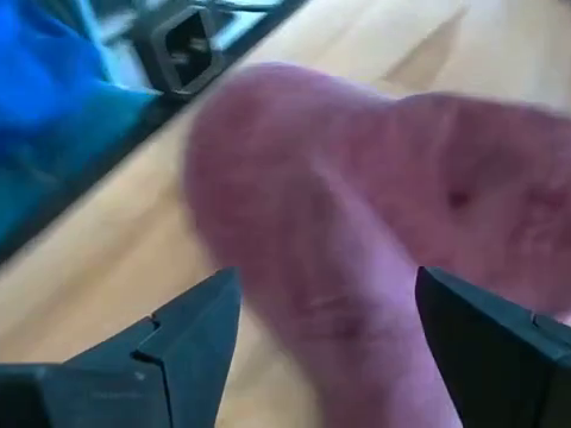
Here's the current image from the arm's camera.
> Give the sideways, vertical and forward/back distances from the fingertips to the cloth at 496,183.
It needs 8.9 centimeters right, 0.3 centimeters up and 9.3 centimeters forward.
